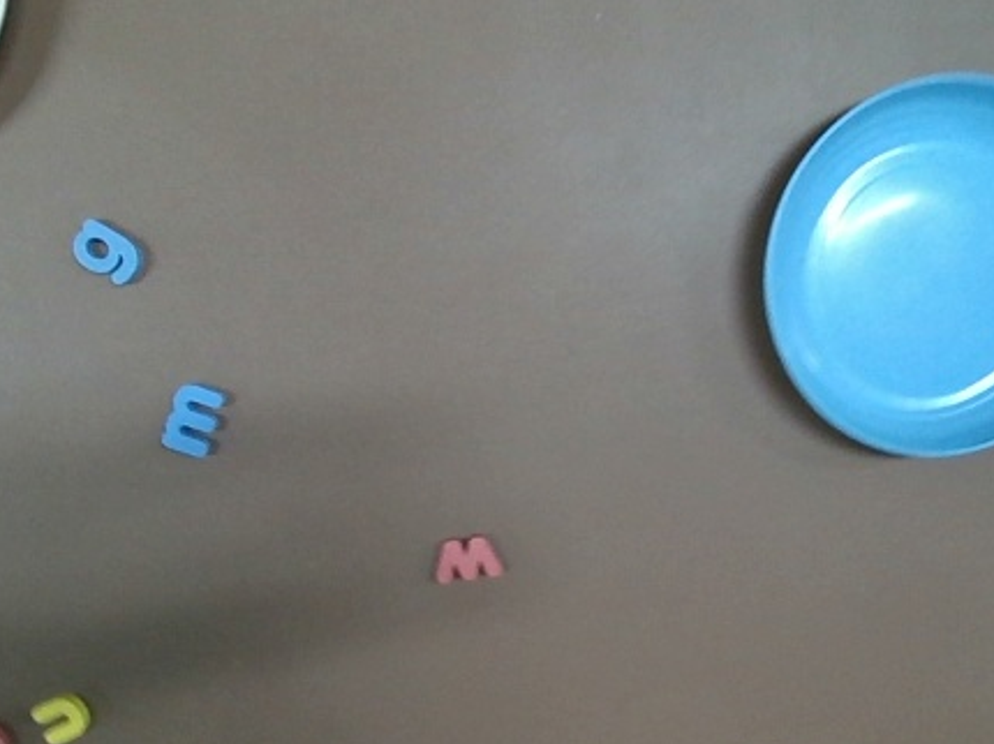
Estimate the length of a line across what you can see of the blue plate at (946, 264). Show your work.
True size: about 19.9 cm
Edge pixels: (945, 75), (945, 456)
Size in the image = 456 - 75 = 381 px
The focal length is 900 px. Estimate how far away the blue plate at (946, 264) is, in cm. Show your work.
Depth = focal length * true size / size in the image = 900 * 19.9 / 381 = 47.0 cm
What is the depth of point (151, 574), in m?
0.49
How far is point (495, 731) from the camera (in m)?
0.52
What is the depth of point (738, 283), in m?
0.49
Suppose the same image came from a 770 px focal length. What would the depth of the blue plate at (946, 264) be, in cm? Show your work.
Depth = focal length * true size / size in the image = 770 * 19.9 / 381 = 40.2 cm
